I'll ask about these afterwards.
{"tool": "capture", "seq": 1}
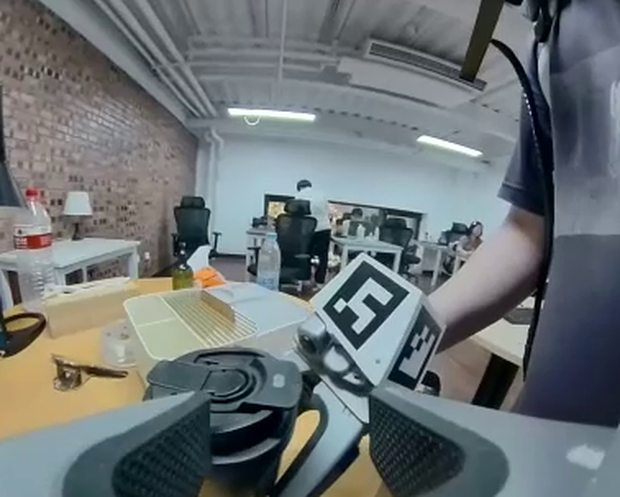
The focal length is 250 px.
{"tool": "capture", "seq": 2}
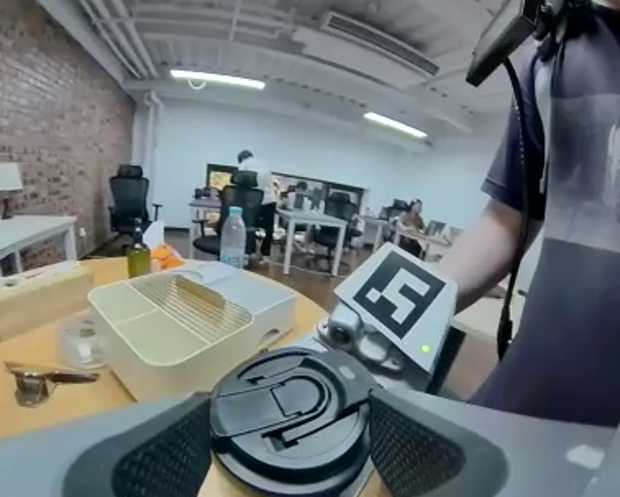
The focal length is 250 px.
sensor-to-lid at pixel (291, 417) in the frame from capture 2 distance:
0.10 meters
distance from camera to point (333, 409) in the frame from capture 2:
0.11 meters
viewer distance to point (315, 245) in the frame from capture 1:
3.41 meters
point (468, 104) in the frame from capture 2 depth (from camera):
3.39 meters
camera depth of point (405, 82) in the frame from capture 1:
2.38 meters
